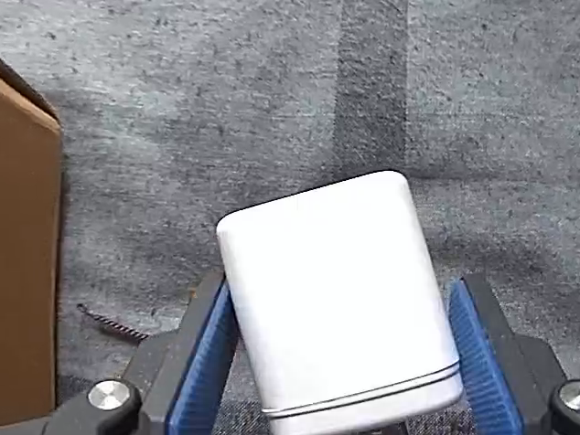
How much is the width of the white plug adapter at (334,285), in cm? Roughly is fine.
About 4 cm.
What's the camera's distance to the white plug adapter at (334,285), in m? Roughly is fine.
Somewhere near 0.11 m.
